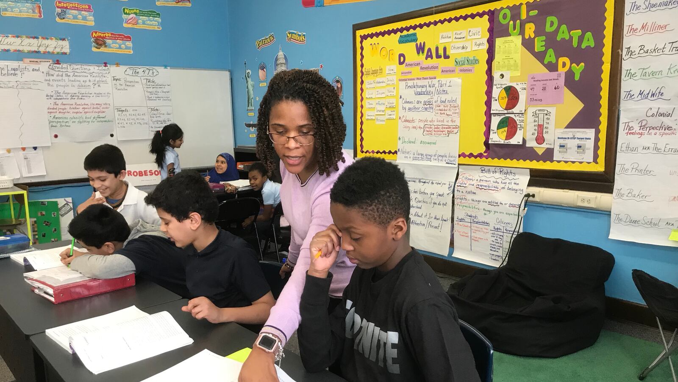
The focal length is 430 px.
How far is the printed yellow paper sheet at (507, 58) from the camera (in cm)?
297.5
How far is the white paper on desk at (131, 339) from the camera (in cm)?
117.4
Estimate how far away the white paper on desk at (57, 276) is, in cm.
164.9
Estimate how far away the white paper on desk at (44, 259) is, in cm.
193.2
